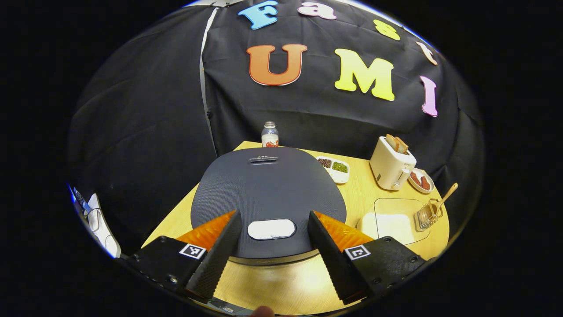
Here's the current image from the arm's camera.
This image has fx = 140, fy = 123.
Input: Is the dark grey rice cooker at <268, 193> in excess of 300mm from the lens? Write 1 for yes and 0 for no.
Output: 0
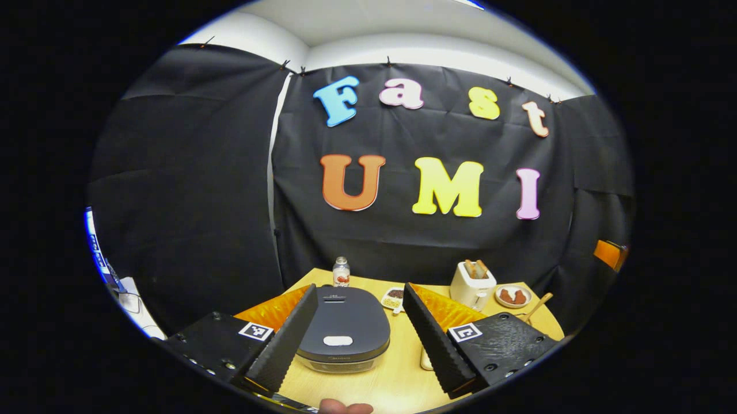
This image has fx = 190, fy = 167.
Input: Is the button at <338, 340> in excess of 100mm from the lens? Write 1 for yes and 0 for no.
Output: 1
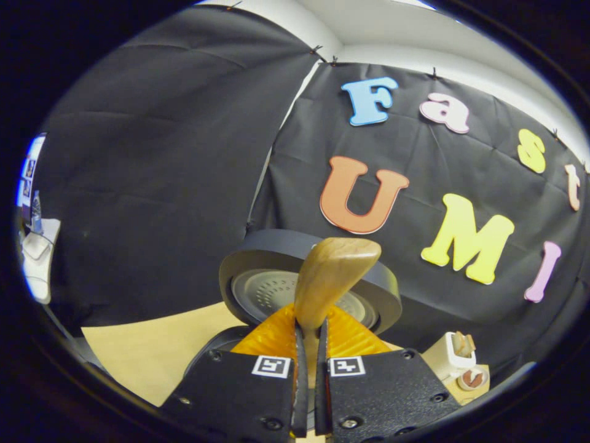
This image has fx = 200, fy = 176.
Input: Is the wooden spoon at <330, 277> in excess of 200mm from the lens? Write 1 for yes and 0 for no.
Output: 0
